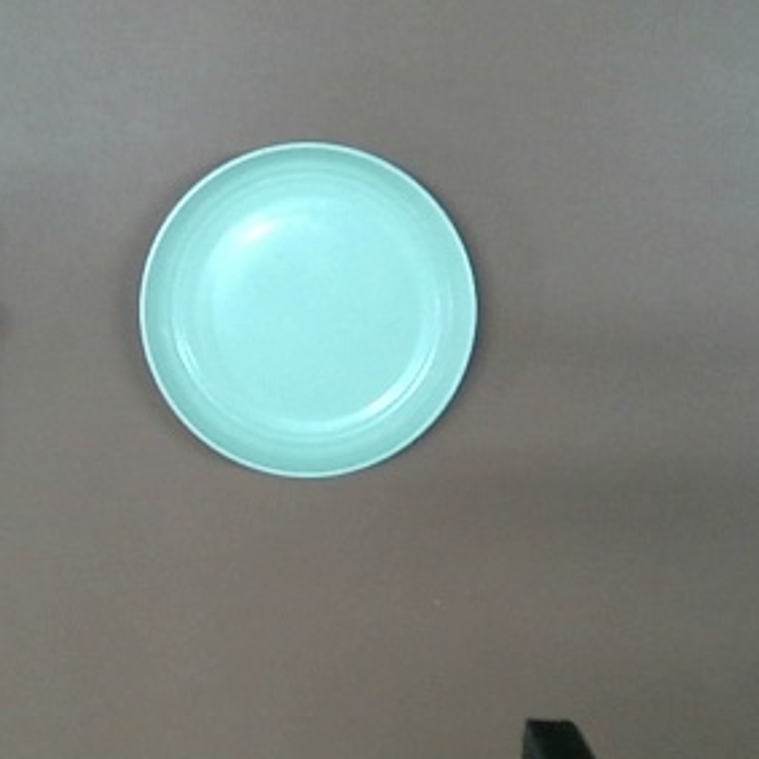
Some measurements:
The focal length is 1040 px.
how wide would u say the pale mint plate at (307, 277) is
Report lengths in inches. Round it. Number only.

8

